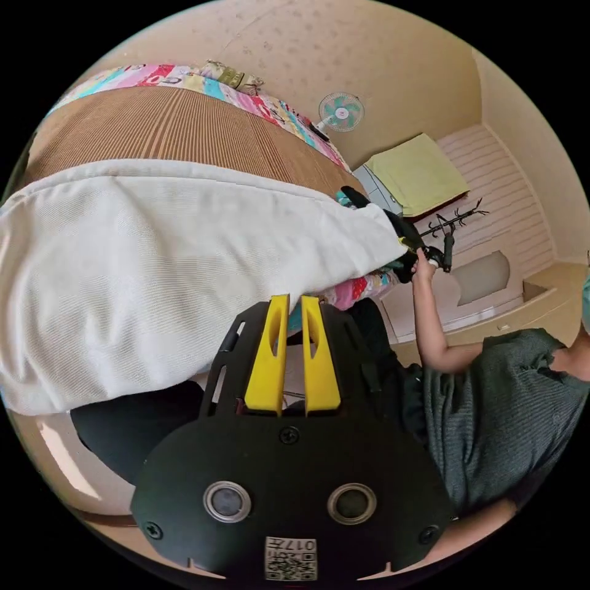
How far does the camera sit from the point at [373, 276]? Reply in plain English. Somewhere near 66.5 centimetres.
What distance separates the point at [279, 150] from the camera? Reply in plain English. The camera is 53.8 centimetres from the point at [279, 150].
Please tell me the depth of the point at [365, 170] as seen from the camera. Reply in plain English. Depth: 192.7 centimetres.
